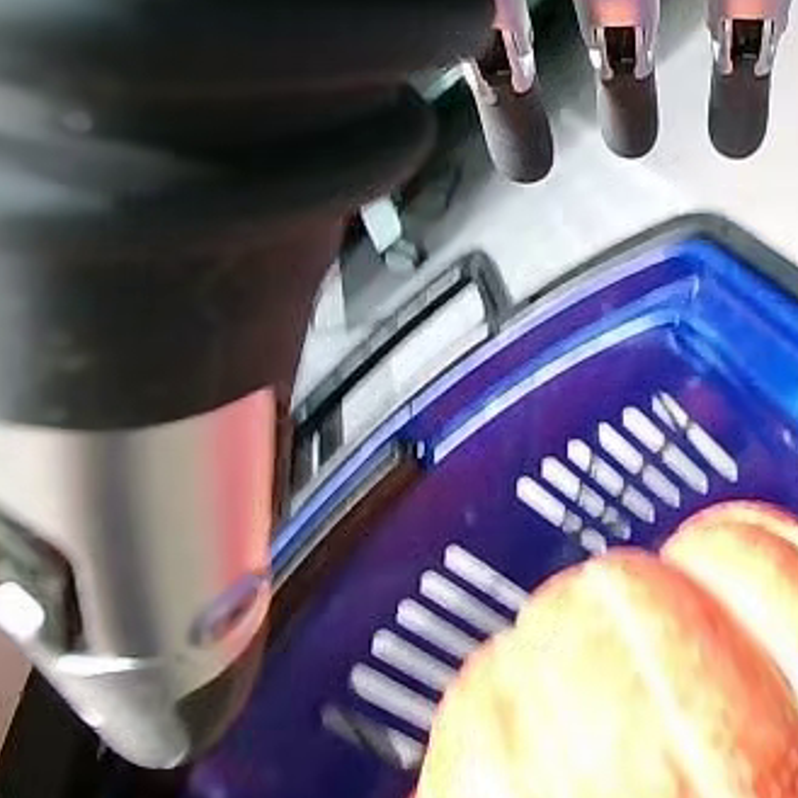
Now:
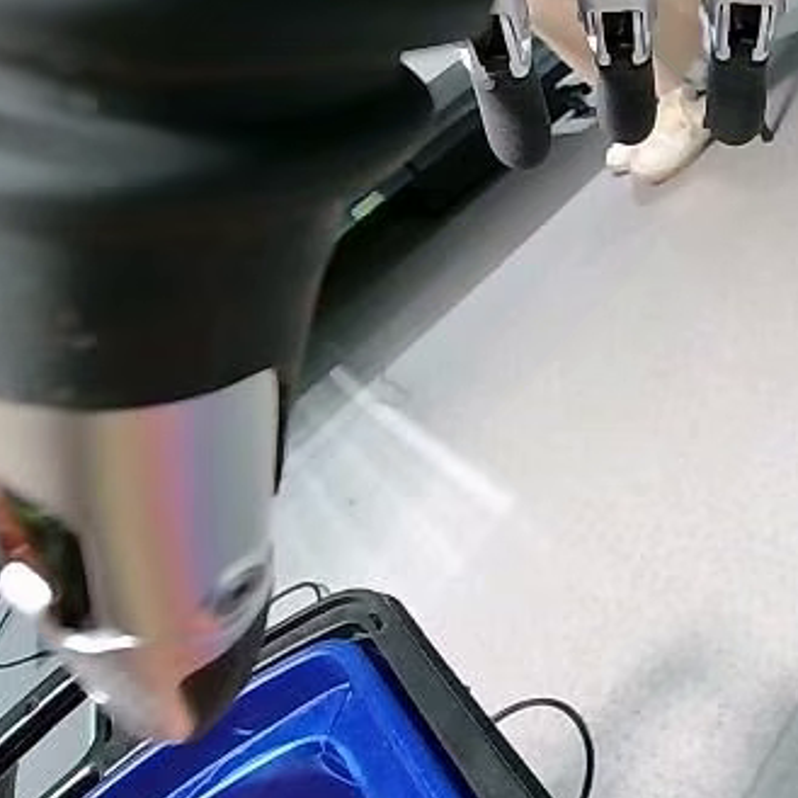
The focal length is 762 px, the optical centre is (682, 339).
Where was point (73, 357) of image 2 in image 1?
on the gripper
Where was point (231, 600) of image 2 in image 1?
on the gripper
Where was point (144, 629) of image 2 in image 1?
on the gripper
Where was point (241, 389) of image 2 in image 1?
on the gripper
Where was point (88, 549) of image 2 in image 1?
on the gripper
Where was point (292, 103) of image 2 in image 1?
on the gripper
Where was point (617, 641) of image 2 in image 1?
out of view
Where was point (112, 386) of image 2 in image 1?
on the gripper
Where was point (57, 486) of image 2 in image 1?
on the gripper
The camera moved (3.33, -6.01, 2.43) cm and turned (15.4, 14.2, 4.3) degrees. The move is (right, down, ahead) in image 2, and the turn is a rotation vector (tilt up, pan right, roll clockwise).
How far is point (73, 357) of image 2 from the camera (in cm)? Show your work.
Match in image 1: it moves with the camera, so can't triangulate
Depth ≈ 5.3 cm
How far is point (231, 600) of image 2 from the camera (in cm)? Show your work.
Match in image 1: it moves with the camera, so can't triangulate
Depth ≈ 7.4 cm
